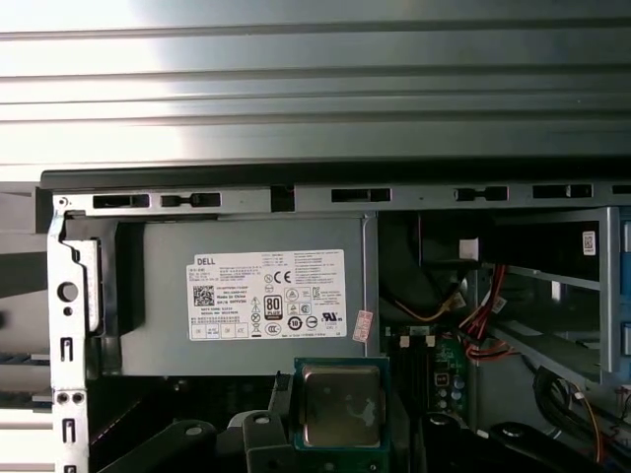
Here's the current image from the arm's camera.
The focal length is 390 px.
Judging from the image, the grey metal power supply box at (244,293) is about 11.4 centimetres long.
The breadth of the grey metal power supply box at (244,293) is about 7.7 centimetres.
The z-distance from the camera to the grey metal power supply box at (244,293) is 19.1 centimetres.
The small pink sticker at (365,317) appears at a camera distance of 19.0 centimetres.
